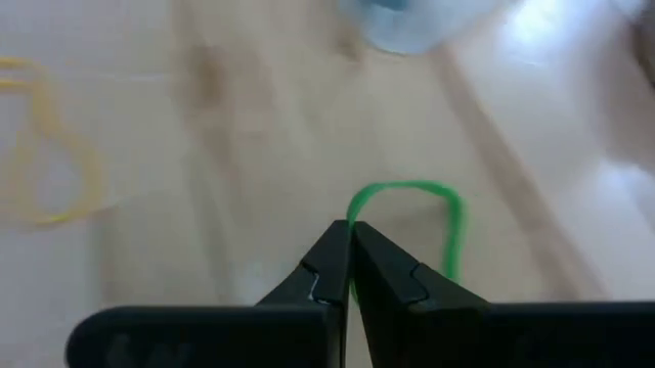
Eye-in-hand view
(1) Please tell me whether the spot at (174, 37) or the spot at (519, 237) is farther from the camera.
Solution: the spot at (174, 37)
(2) Distance of the spot at (531, 164) from the lens? A rough figure will do.
Solution: 15 centimeters
(3) what is distance between the spot at (531, 164) and the spot at (519, 237)
A rough figure will do.
Solution: 3 centimeters
(4) How far is the spot at (568, 213) from where the picture was taken? A rough figure will do.
Solution: 14 centimeters
(5) How far from the camera would you say the spot at (330, 95) is? A rough figure will do.
Solution: 15 centimeters
(6) Not the pixel distance, the real one: how far is the spot at (330, 95) from the spot at (125, 216)? A rough figure will do.
Solution: 10 centimeters
